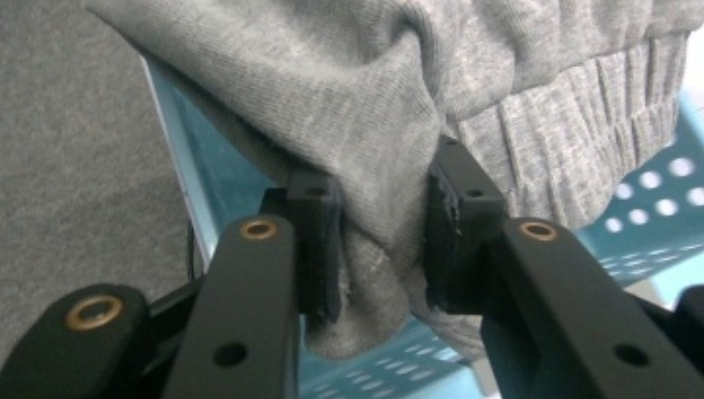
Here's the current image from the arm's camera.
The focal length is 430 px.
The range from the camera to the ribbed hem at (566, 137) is 0.132 m.
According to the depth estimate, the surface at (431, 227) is 0.100 m from the camera.
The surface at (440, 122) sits 0.114 m from the camera.
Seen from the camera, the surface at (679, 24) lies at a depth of 0.146 m.
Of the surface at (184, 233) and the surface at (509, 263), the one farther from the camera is the surface at (184, 233).
